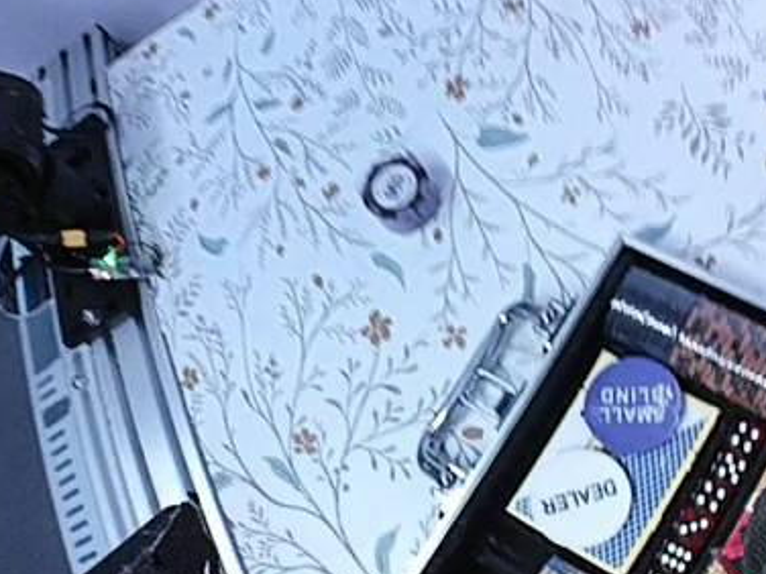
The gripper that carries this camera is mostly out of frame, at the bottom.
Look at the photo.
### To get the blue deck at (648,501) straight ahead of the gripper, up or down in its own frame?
It's down.

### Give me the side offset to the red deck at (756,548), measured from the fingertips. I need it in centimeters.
Maybe 4.3 centimeters to the right.

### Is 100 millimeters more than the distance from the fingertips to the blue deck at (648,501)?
no

